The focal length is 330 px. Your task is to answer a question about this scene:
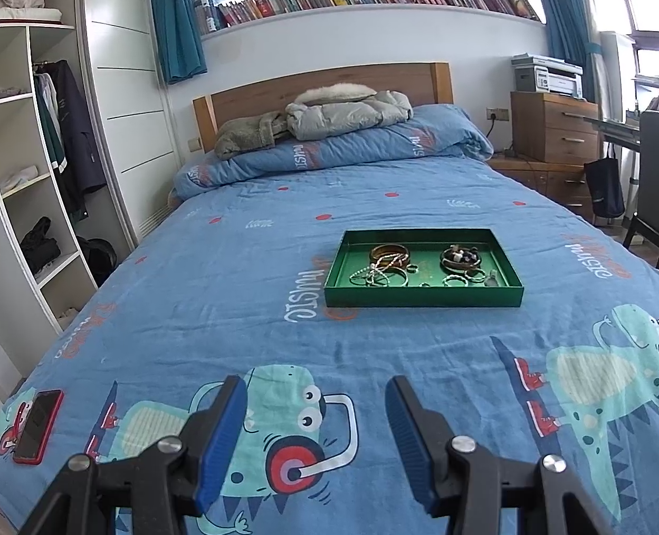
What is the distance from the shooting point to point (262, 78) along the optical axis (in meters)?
1.716

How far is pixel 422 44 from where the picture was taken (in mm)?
1597

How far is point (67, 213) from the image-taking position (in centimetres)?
105.6

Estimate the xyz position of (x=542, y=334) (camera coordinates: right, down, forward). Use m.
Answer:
(0.290, 0.083, 0.363)

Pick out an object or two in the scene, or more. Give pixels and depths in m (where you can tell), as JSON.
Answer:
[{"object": "open wardrobe", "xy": [31, 163]}, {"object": "tangled pearl chain", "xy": [377, 275]}, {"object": "shallow green tray", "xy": [422, 298], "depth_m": 0.447}, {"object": "red-cased phone", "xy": [39, 427]}]

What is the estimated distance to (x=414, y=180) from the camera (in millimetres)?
1098

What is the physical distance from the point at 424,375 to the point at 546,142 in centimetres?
184.1

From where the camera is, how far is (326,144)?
1.416 m

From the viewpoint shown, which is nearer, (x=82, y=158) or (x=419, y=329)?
(x=419, y=329)

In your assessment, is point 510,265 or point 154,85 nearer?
point 510,265

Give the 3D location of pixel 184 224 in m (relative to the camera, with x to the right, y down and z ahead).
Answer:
(-0.503, -0.159, 1.045)

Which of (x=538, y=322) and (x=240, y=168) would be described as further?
(x=240, y=168)

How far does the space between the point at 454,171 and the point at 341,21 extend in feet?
4.032

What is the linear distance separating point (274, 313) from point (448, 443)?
437 millimetres

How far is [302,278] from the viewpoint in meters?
0.577

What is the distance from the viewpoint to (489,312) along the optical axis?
42.1cm

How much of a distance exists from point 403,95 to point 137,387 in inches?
66.16

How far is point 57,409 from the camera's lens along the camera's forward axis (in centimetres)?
35.9
